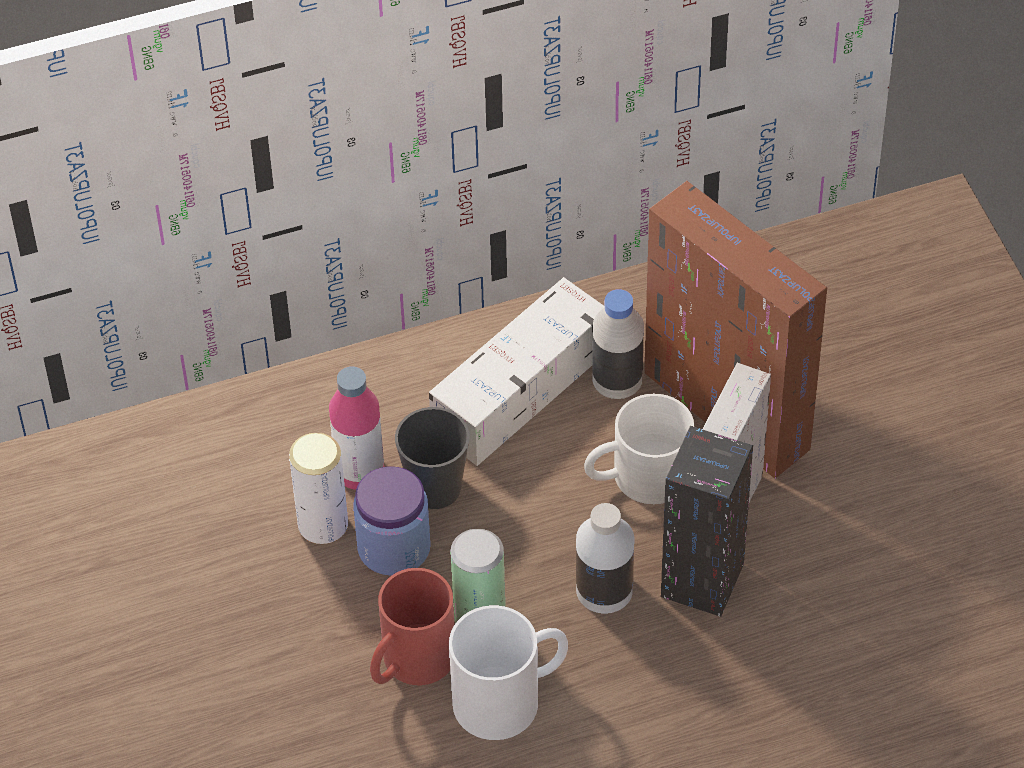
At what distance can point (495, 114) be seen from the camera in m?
3.540

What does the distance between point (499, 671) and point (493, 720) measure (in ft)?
0.280

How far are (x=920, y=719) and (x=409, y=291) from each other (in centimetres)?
94.0

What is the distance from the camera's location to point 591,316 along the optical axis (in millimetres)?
3336

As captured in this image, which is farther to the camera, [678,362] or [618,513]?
[678,362]

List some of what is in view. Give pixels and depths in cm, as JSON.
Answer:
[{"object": "mug", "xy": [644, 446], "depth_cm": 331.5}]

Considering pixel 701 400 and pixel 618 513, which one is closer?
pixel 618 513

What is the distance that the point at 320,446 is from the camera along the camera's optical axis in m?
3.161

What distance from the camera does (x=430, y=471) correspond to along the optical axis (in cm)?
320.2

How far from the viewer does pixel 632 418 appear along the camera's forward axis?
3.274 m

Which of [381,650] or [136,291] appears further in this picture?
[136,291]

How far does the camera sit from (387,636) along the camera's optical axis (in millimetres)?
3073

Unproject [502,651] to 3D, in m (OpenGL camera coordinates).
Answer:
(-0.010, -0.271, -3.126)

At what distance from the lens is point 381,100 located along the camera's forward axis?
11.340 ft

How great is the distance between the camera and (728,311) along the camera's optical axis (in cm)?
315.6

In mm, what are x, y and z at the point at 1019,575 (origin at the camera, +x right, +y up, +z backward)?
(528, -199, -3212)

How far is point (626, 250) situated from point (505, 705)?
0.918 m

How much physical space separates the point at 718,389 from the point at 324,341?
66.4 cm
